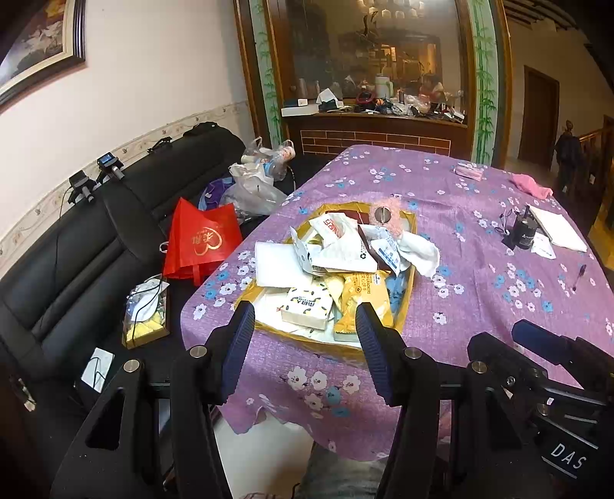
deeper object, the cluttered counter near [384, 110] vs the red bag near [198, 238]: the cluttered counter
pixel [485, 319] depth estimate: 24.7 centimeters
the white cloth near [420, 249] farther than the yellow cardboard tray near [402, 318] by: 6.2 centimeters
